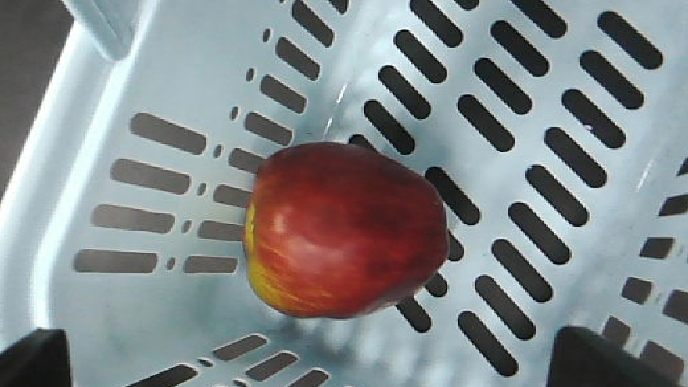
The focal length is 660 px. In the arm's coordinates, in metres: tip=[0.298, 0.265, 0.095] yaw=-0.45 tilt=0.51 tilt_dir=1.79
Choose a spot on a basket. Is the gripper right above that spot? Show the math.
Basket: at (539, 61)
Spot straight below the gripper: (434, 289)
Error right in the image ≈ 0.045 m
Error up in the image ≈ 0.107 m
Image right, in the arm's axes = (cos(yaw), sin(yaw)) = (cos(-0.45), sin(-0.45)) = (0.900, -0.435)
Image up, in the arm's axes = (-sin(yaw), cos(yaw)) = (0.435, 0.900)
Move = error right · image right + error up · image up = 0.045 · (0.900, -0.435) + 0.107 · (0.435, 0.900) = (0.087, 0.077) m
New position = tip + move = (0.298, 0.265) + (0.087, 0.077) = (0.385, 0.342) m
Length of the move = √(0.087² + 0.077²) = 0.116 m
Lined up (within 0.02 m)? 0.116 ≥ 0.02, so no
